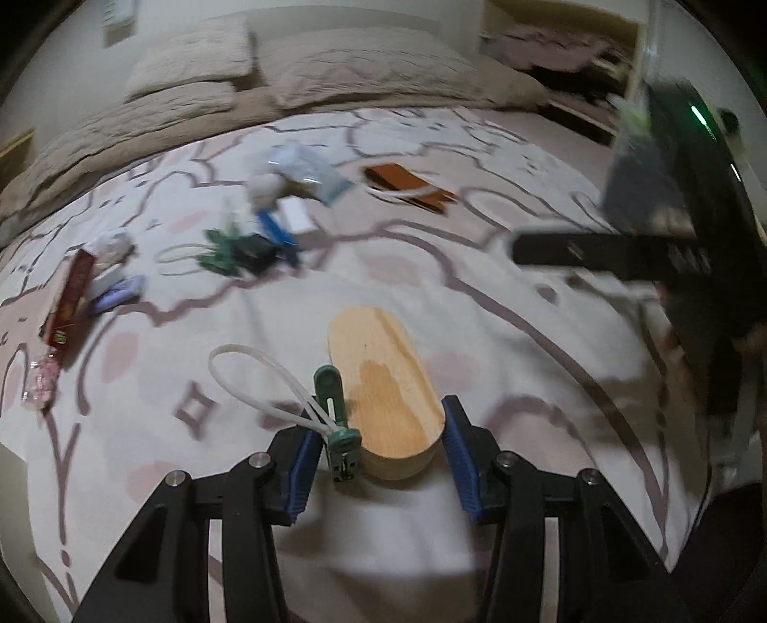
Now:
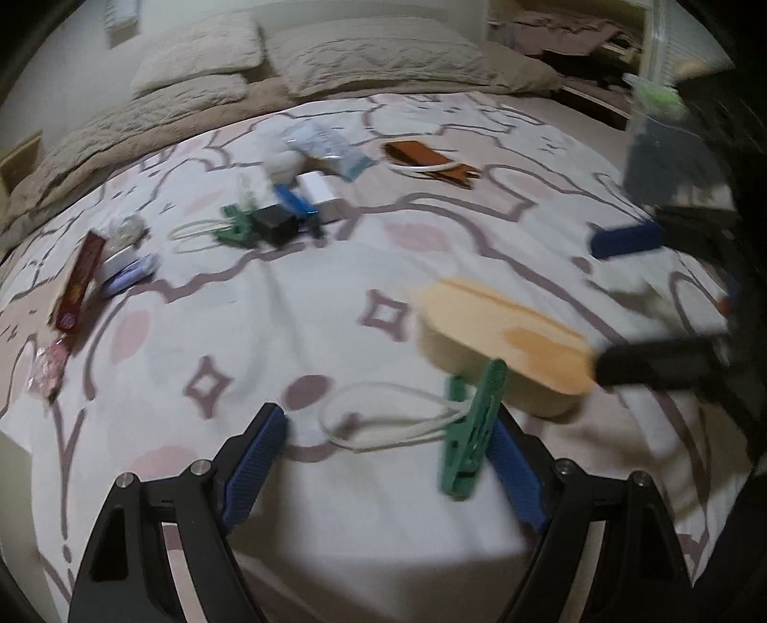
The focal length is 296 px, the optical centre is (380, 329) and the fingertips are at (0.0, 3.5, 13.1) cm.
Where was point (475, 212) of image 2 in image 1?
[446, 240]
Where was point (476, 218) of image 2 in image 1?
[446, 247]
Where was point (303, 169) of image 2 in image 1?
[283, 193]
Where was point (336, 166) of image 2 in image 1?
[315, 190]
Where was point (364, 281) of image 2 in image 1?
[337, 314]
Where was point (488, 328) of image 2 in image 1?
[443, 365]
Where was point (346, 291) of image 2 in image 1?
[321, 325]
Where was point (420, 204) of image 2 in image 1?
[394, 232]
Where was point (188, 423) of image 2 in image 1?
[178, 443]
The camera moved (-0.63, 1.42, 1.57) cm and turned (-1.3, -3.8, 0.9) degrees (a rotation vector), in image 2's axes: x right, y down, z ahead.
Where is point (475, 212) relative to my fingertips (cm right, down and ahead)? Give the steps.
Same point in image 1: (446, 240)
Lens distortion: too large to triangulate
Estimated depth ≈ 22.6 cm
Right of the camera ≈ 8.0 cm
Down from the camera ≈ -9.9 cm
Offset = (right, down, depth) - fingertips = (8.0, -9.9, 22.6) - (0.0, 3.5, 13.1) = (8.0, -13.4, 9.5) cm
Would the fingertips close on that exact spot? no
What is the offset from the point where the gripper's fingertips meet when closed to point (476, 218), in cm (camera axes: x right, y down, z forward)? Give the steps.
Same point in image 1: (446, 247)
Lens distortion: too large to triangulate
Estimated depth ≈ 21.9 cm
Right of the camera ≈ 7.8 cm
Down from the camera ≈ -9.0 cm
Offset = (right, down, depth) - fingertips = (7.8, -9.0, 21.9) - (0.0, 3.5, 13.1) = (7.8, -12.5, 8.8) cm
Would the fingertips close on that exact spot? no
